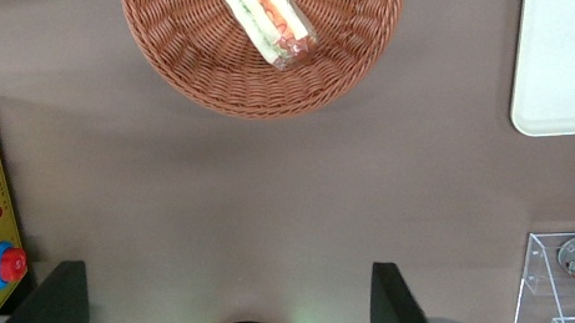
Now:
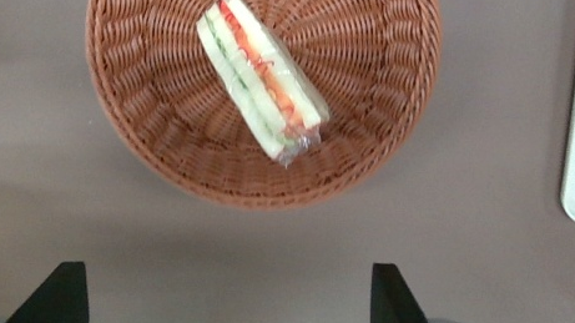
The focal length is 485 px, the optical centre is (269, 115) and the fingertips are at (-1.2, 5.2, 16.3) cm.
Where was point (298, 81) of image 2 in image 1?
[291, 5]
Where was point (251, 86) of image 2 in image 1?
[252, 10]
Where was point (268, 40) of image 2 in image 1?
out of view
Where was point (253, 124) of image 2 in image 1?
[255, 38]
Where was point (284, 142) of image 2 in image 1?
[280, 51]
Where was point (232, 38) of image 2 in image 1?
out of view
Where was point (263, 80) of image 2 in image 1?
[262, 4]
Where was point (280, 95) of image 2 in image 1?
[275, 15]
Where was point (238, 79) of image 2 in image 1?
[242, 5]
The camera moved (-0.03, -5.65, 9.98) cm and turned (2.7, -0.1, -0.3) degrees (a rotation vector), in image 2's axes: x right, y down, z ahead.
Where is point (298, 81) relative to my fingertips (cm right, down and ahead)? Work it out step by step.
Same point in image 1: (291, 5)
Lens distortion: small
Without the rotation = (291, 5) rotated by (-2.7, 0.1, 0.3) degrees = (292, 29)
Parallax in y = 29 − 81 = -52 px
Pixels from centre = 29 − 115 = -86 px
Depth = (focal length × move down − pixels from centre × move ahead) ÷ parallax = (485 × (-5.65) − (-86) × 9.98) ÷ (-52) = (-2740.25 − (-858.28)) ÷ (-52) = -1881.97 ÷ (-52) = 36.2 cm
Right of the camera = (x − centre x) × depth ÷ focal length = (298 − 269) × 36.2 ÷ 485 = 2.2 cm
Down from the camera = (y − centre y) × depth ÷ focal length = (81 − 115) × 36.2 ÷ 485 = -2.5 cm
Offset = (right, down, depth) − fingertips = (2.2, -2.5, 36.2) − (-1.2, 5.2, 16.3) = (3.4, -7.7, 19.9) cm
Between the fingers? no
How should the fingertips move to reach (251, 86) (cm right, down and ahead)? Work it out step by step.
Same point in image 1: (252, 10)
Lens distortion: small
Without the rotation = (252, 10) rotated by (-2.7, 0.1, 0.3) degrees = (253, 34)
Parallax in y = 34 − 86 = -52 px
Pixels from centre = 34 − 115 = -81 px
Depth = (focal length × move down − pixels from centre × move ahead) ÷ parallax = (485 × (-5.65) − (-81) × 9.98) ÷ (-52) = (-2740.25 − (-808.38)) ÷ (-52) = -1931.87 ÷ (-52) = 37.2 cm
Right of the camera = (x − centre x) × depth ÷ focal length = (251 − 269) × 37.2 ÷ 485 = -1.4 cm
Down from the camera = (y − centre y) × depth ÷ focal length = (86 − 115) × 37.2 ÷ 485 = -2.2 cm
Offset = (right, down, depth) − fingertips = (-1.4, -2.2, 37.2) − (-1.2, 5.2, 16.3) = (-0.2, -7.4, 20.9) cm
Between the fingers? no
